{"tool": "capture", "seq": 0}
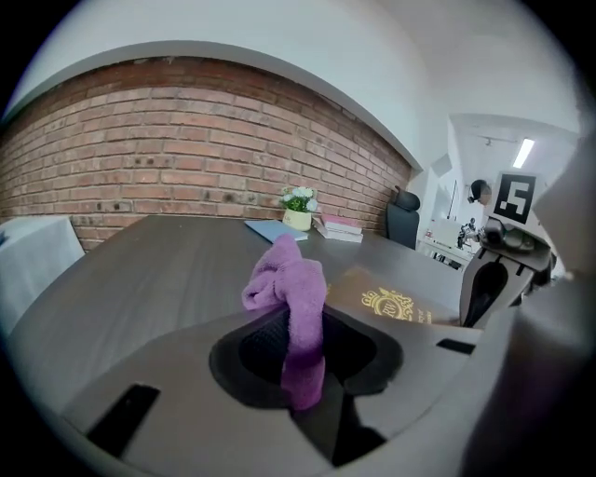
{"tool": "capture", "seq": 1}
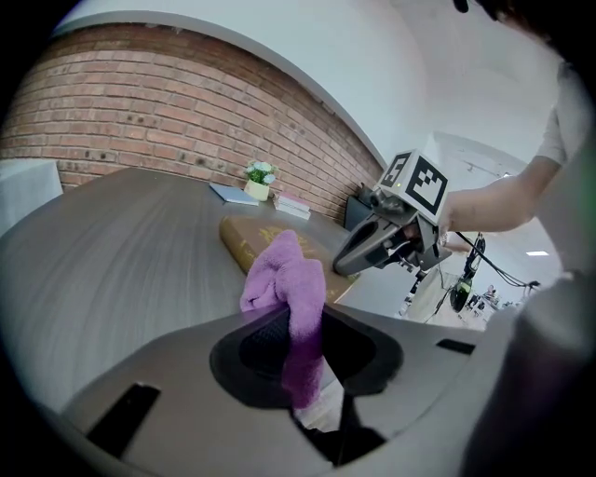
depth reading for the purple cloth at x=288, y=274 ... 9.6 cm
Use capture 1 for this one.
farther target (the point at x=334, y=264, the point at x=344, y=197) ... the point at x=344, y=197
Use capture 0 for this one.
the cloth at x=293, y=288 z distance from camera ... 9.4 cm
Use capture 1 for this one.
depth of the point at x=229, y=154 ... 59.3 cm
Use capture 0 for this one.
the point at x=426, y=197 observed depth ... 107.1 cm
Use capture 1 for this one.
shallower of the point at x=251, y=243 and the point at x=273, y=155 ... the point at x=251, y=243
